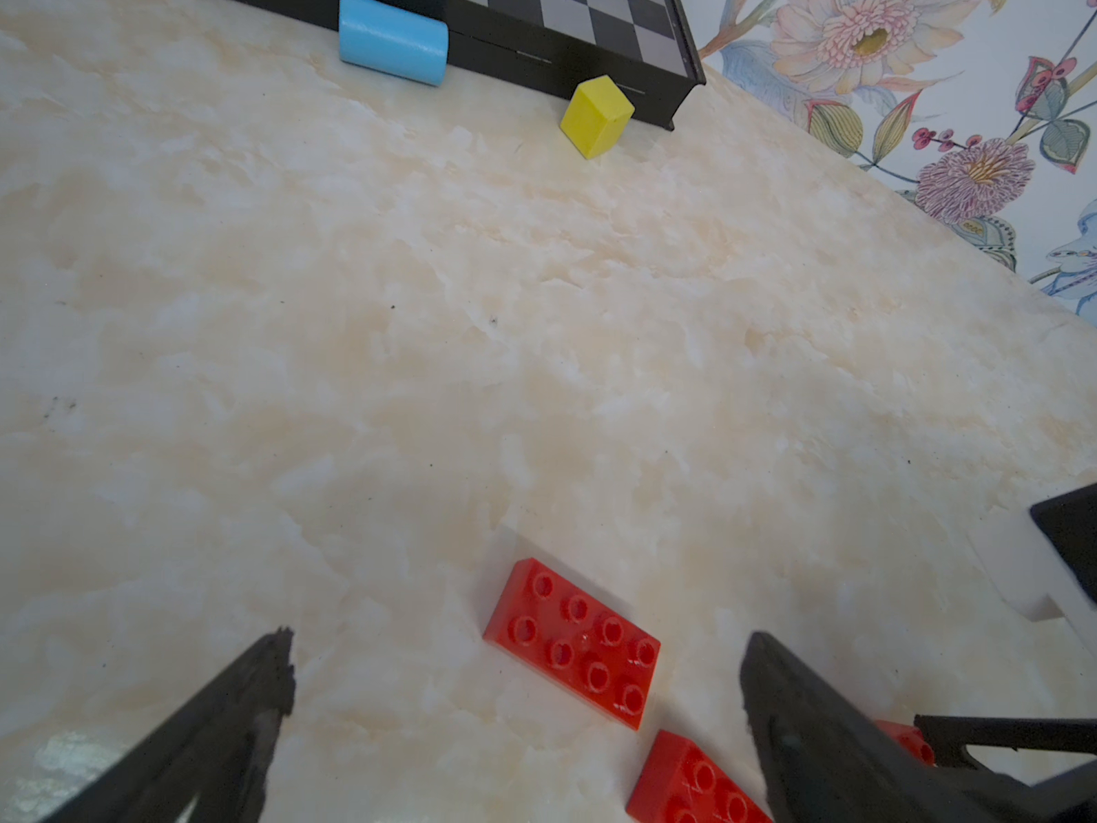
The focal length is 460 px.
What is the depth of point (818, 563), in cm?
25.3
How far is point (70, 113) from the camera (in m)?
0.20
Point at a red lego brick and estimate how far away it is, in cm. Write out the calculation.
Pixel: (554, 626)
Edges: (502, 593), (649, 685)
Apparent size = sqrt((649 - 502)^2 + (685 - 593)^2) = 173 px
Actual size ≈ 6.7 cm
Depth = focal length * actual size / apparent size = 460 * 6.7 / 173 = 17.8 cm
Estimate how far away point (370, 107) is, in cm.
26.1
